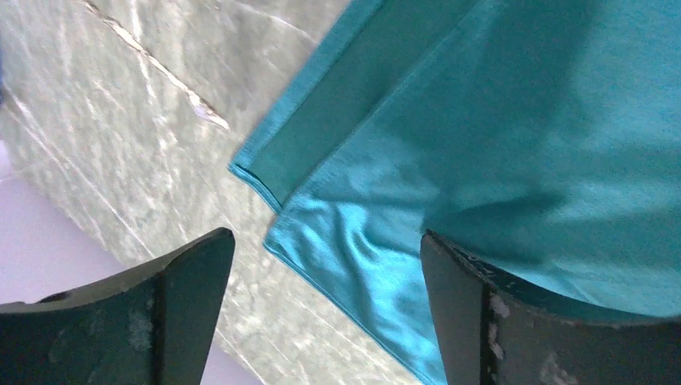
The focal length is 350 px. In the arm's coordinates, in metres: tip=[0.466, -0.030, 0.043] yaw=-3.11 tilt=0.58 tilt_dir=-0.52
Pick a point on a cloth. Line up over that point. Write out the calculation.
Cloth: at (504, 147)
Where the gripper would land: (356, 201)
Gap right in the picture ~ 0.057 m
Gap up in the picture ~ 0.043 m
Picture right, in the arm's axes = (cos(yaw), sin(yaw)) = (cos(-3.11), sin(-3.11)) = (-1.000, -0.032)
Picture up, in the arm's axes = (-sin(yaw), cos(yaw)) = (0.032, -1.000)
Move = gap right * picture right + gap up * picture up = 0.057 * (-1.000, -0.032) + 0.043 * (0.032, -1.000) = (-0.056, -0.045) m
Target = tip + move = (0.466, -0.030) + (-0.056, -0.045) = (0.410, -0.075) m
Length of the move = sqrt((-0.056)**2 + (-0.045)**2) = 0.072 m
Lined up to begin with (within 0.02 m)? 0.072 >= 0.02, so no
